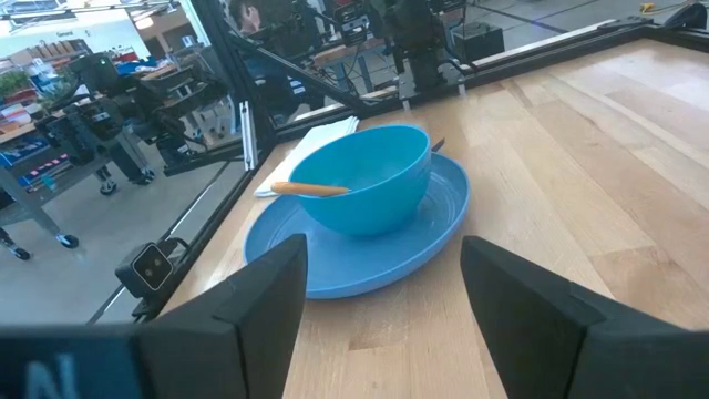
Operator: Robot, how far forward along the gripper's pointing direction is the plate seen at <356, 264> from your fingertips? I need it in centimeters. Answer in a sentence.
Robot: The approach-axis offset between the TCP and the plate seen at <356, 264> is 20.8 cm.
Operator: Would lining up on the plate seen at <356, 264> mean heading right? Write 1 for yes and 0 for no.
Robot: 0
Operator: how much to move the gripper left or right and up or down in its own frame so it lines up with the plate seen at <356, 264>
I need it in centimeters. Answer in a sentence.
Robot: The alignment correction needed for the plate seen at <356, 264> in the gripper frame is 1.2 cm to the left and 12.4 cm down.
